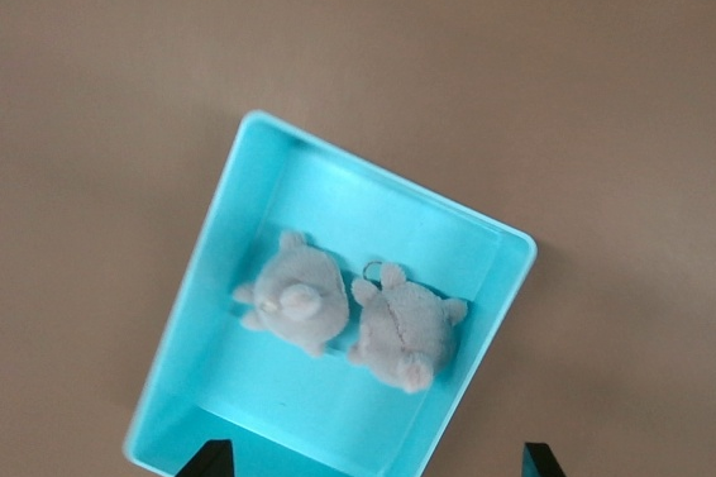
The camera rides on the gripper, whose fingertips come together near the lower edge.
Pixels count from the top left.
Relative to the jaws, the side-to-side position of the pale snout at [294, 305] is 8.4 cm left.
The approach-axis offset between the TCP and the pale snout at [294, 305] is 24.1 cm.
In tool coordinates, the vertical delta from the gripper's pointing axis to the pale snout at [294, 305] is 2.4 cm up.
